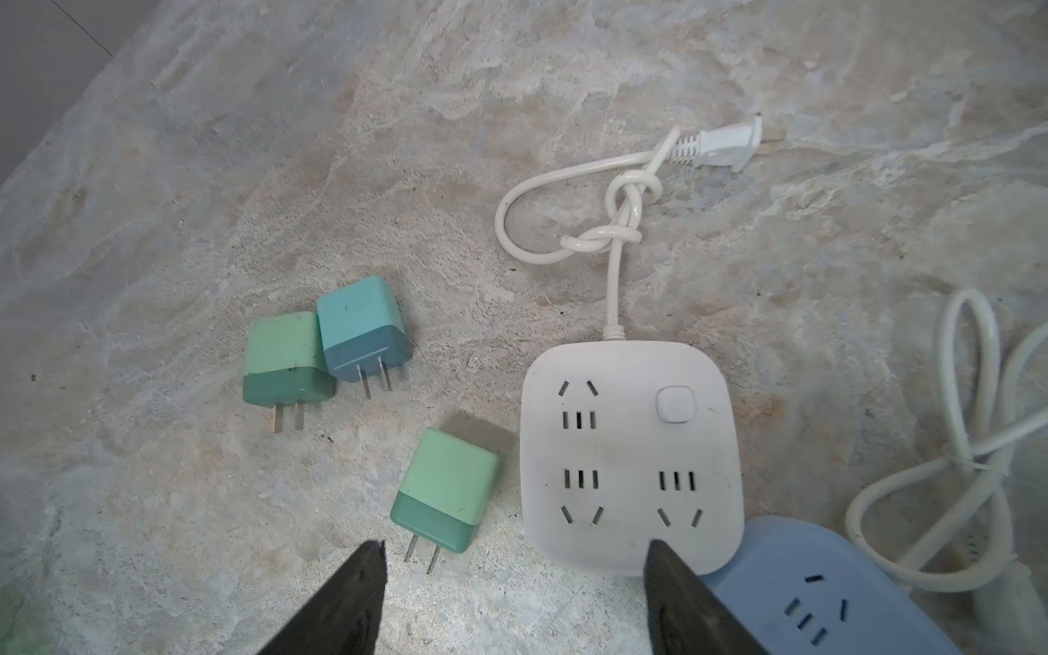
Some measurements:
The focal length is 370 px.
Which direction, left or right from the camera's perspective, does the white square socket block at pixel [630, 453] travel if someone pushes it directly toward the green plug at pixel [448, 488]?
left
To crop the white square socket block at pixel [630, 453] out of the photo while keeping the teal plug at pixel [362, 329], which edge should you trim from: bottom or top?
bottom
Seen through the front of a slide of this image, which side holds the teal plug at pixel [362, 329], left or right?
left
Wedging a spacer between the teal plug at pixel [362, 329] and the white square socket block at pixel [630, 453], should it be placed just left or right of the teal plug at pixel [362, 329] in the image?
right
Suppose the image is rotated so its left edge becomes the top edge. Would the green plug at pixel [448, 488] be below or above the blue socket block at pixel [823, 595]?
above
